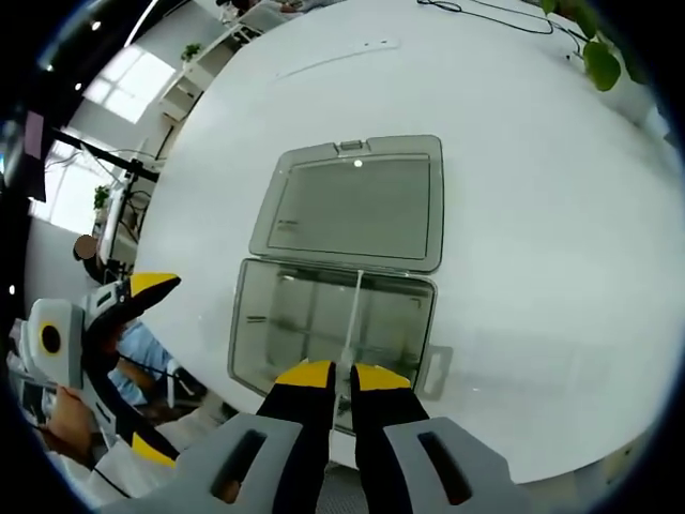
> Is pixel [376, 358] less than 300mm out from the lens? Reply YES or NO.
YES
> Is pixel [240, 295] less than 100mm out from the lens? Reply YES or NO.
NO
> Is pixel [490, 373] less than 200mm out from the lens? Reply YES or NO.
YES
> Is pixel [486, 109] less than 100mm out from the lens? Reply YES or NO.
NO
> Is pixel [163, 185] less than 200mm out from the lens? Reply YES or NO.
NO
> Is pixel [404, 177] less than 300mm out from the lens? Reply YES or NO.
YES
